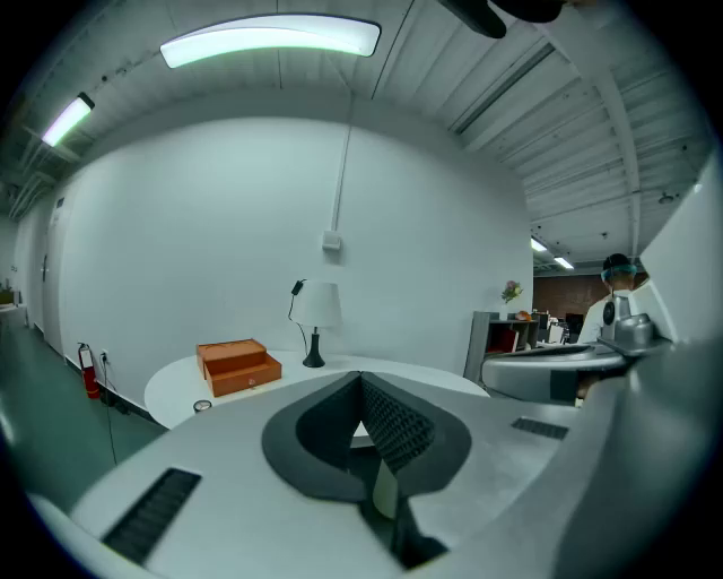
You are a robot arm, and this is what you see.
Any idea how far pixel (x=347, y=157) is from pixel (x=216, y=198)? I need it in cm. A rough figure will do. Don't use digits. Seventy-five centimetres
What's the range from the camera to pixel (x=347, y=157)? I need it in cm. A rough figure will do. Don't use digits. Eighty-three centimetres
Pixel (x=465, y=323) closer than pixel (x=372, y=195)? Nope
